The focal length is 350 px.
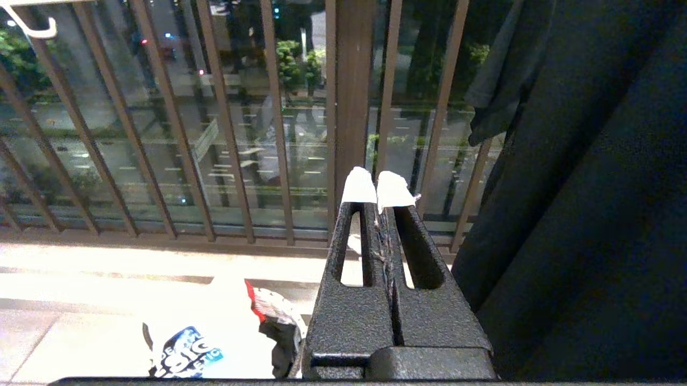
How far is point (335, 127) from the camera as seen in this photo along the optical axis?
85.9cm

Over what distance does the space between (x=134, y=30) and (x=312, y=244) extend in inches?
28.55

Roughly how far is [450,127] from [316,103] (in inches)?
12.97

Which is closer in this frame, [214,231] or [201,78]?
[201,78]

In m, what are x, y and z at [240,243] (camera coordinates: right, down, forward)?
(-0.329, 0.161, 1.124)

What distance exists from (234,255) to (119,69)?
0.614 meters

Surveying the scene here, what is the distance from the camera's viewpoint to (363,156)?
915mm

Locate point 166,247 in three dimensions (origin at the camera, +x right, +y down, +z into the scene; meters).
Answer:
(-0.583, 0.180, 1.150)

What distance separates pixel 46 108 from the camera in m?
0.866

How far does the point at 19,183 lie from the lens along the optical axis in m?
1.033

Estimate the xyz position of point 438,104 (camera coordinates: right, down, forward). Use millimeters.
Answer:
(222, -208, 807)

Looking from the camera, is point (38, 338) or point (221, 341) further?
point (38, 338)

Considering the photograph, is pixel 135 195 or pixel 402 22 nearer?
pixel 402 22

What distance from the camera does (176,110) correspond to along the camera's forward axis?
0.854 meters

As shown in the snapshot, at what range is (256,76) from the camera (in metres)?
0.795

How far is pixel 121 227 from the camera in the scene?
45.35 inches

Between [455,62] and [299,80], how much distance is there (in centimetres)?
34.5

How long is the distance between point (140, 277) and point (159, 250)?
0.102 m

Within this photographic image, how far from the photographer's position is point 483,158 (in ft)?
2.953

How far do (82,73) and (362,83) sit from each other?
647 millimetres

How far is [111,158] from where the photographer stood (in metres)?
0.965
